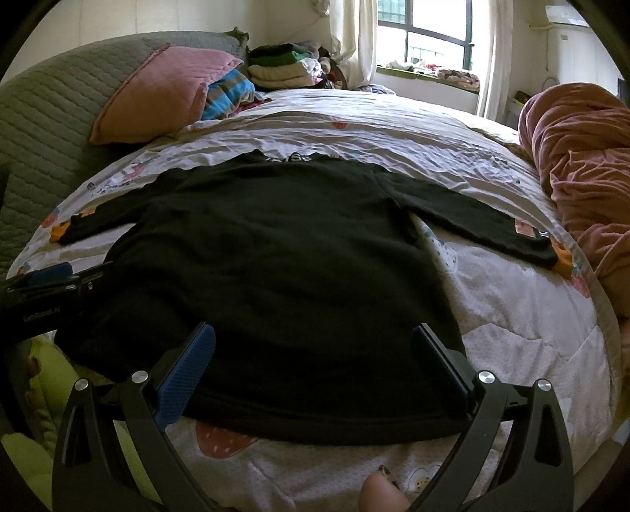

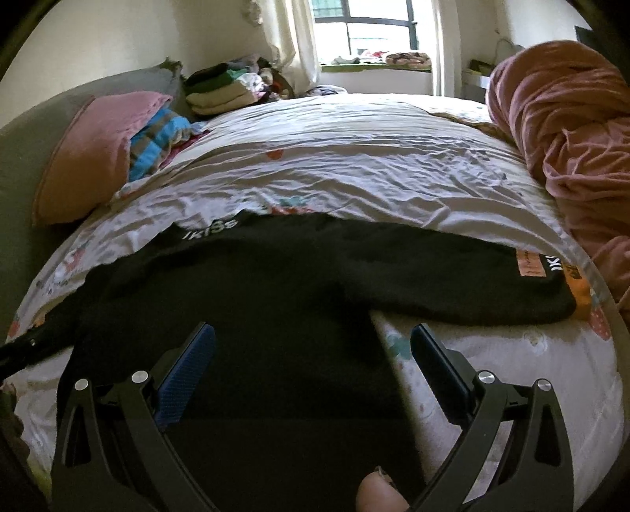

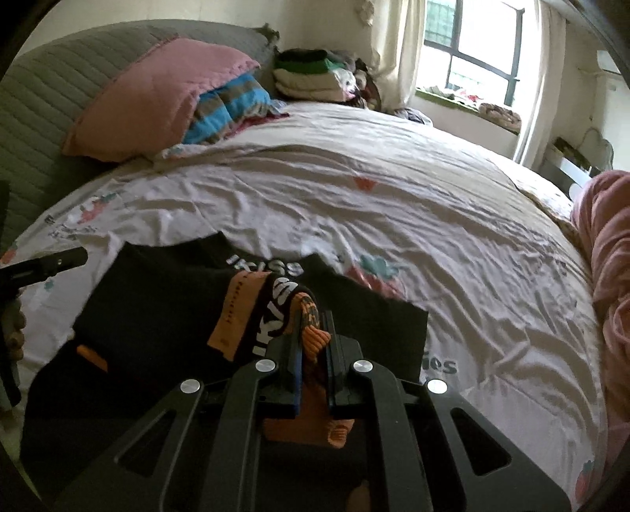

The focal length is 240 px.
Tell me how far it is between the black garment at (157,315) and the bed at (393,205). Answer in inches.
15.9 in.
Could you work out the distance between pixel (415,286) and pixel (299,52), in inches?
69.3 in.
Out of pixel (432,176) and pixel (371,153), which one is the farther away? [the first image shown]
Pixel (371,153).
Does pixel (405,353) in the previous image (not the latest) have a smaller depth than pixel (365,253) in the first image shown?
Yes.
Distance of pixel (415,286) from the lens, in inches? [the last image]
11.4 in.
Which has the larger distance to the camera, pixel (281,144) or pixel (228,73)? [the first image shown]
Pixel (228,73).
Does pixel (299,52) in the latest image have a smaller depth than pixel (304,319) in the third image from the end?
No.
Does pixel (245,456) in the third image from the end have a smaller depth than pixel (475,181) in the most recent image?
Yes.
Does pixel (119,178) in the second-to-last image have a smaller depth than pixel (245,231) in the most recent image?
No.
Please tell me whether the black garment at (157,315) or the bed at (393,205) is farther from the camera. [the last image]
The bed.
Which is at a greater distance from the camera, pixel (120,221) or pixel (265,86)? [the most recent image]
Pixel (265,86).
